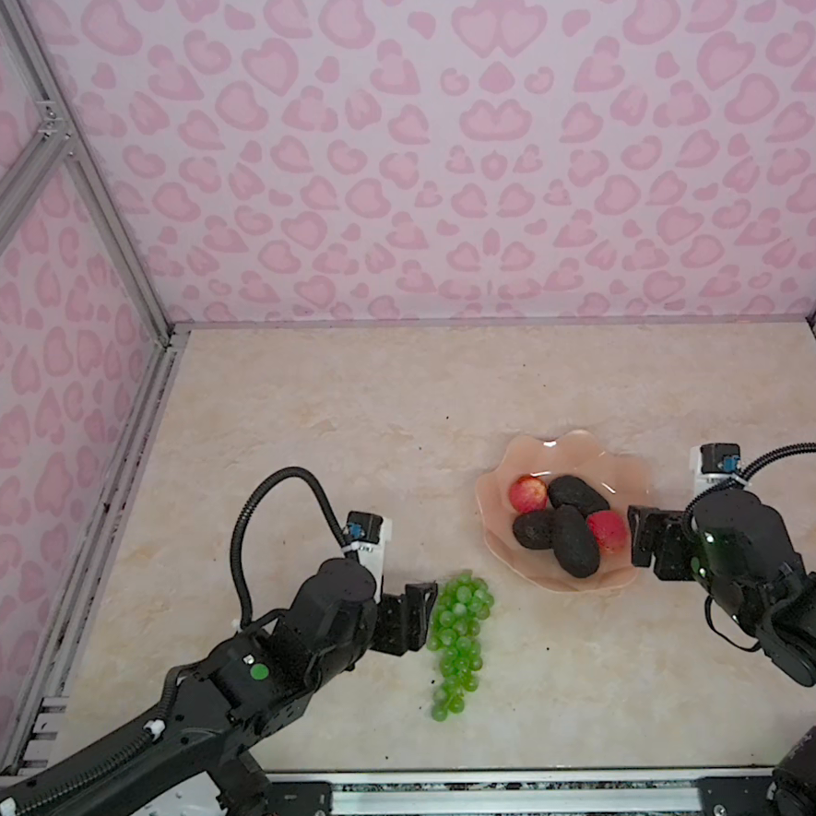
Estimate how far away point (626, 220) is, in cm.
111.1
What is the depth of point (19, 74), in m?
0.881
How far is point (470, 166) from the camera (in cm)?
103.9
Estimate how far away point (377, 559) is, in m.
0.733
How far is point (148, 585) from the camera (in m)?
0.941
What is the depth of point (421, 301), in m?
1.234
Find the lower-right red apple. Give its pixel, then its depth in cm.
(610, 533), 90.0 cm
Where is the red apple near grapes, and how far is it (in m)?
(527, 492), 0.946 m
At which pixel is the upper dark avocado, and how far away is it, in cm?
(533, 529), 91.6 cm
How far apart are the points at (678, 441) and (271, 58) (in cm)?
80.4
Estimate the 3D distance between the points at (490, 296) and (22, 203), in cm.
70.8
